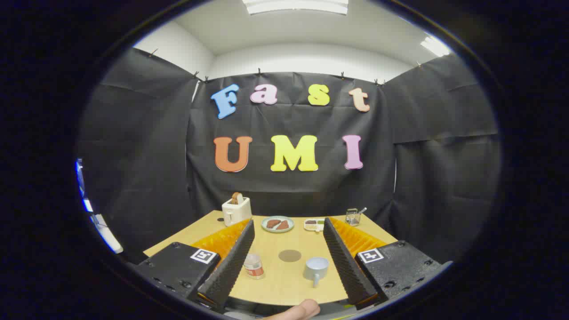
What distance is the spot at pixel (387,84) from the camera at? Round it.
I'd say 39 in.
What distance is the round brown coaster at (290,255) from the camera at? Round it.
I'd say 20 in.
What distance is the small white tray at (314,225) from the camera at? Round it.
I'd say 31 in.
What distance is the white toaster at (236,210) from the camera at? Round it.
I'd say 28 in.
